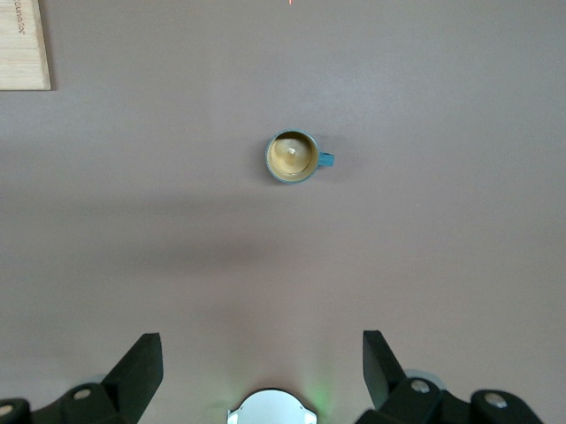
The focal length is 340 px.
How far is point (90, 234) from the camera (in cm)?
65.7
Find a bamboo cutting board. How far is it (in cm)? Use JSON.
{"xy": [24, 71], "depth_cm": 58.6}
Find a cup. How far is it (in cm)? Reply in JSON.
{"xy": [294, 156], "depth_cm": 61.4}
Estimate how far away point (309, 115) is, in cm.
59.9
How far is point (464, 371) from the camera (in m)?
0.70
